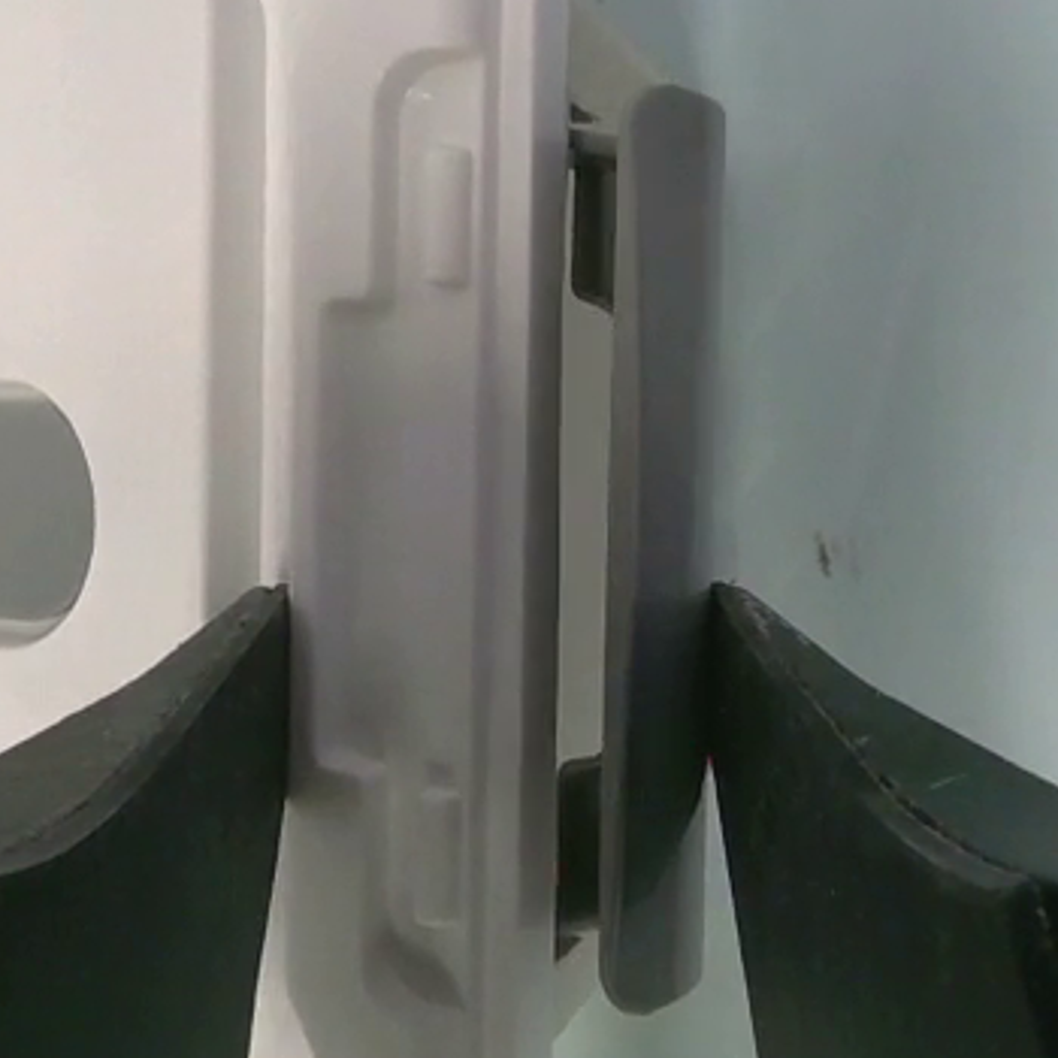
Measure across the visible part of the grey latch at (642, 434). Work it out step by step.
Real span ≈ 10.8 cm
Edge pixels: (632, 1011), (649, 89)
Span in the image = √((649 - 632)² + (1011 - 89)²) = 922 px
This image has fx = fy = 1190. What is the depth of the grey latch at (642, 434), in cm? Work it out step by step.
Depth = focal length × real span / span in the image = 1190 × 10.8 / 922 = 13.9 cm
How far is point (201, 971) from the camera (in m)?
0.101
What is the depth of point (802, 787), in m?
0.100
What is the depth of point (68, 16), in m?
0.169
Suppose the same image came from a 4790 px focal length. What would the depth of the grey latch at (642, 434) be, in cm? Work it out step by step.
Depth = focal length × real span / span in the image = 4790 × 10.8 / 922 = 56.1 cm
